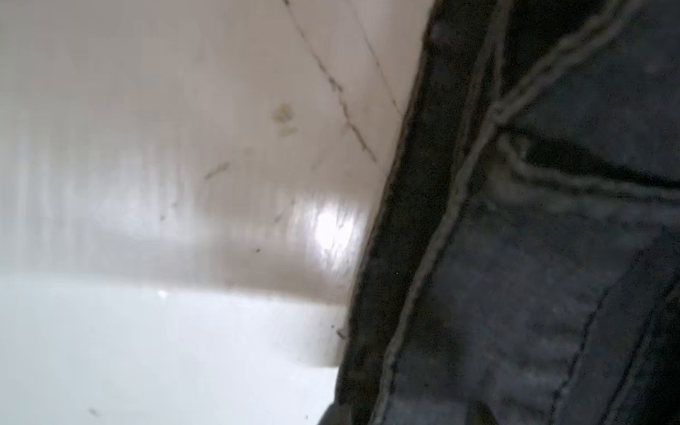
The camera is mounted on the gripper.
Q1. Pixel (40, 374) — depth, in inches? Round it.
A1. The camera is separated from pixel (40, 374) by 4 inches.

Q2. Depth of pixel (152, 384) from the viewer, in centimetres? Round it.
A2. From the viewpoint of this photo, pixel (152, 384) is 12 centimetres away.

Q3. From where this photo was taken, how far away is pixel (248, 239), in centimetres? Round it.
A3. The range from the camera to pixel (248, 239) is 10 centimetres.

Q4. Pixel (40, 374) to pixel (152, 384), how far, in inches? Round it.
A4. Measured point to point, pixel (40, 374) and pixel (152, 384) are 1 inch apart.

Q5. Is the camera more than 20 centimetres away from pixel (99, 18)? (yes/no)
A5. No.

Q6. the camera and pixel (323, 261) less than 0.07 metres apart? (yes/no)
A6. No.

